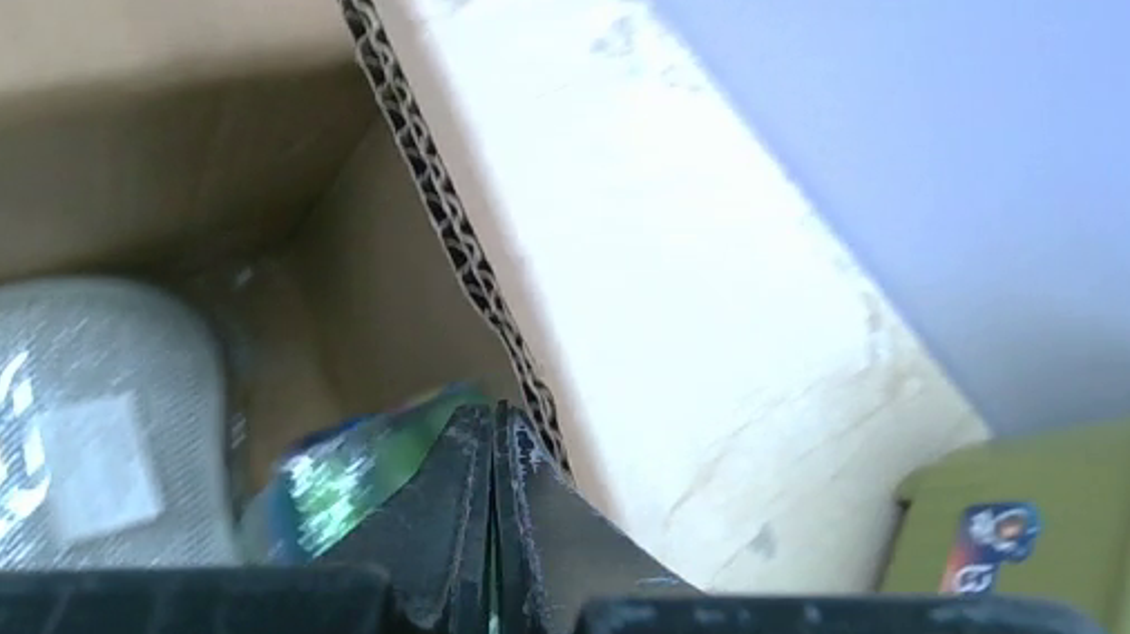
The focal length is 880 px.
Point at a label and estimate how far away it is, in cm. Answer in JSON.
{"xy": [103, 494], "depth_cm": 26.8}
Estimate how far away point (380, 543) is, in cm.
8.8
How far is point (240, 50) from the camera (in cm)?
20.4
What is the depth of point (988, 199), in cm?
45.6
